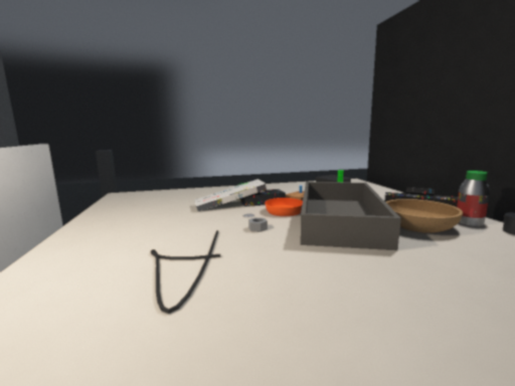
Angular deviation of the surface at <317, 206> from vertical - 90°
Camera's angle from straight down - 77°
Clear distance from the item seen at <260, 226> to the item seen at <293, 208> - 6 centimeters
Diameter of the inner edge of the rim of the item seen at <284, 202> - 8 centimeters
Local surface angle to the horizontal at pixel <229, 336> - 0°
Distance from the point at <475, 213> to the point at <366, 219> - 25 centimeters
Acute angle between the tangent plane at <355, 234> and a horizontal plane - 90°
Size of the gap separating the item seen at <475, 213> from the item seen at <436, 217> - 2 centimeters
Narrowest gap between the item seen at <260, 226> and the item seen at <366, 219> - 6 centimeters
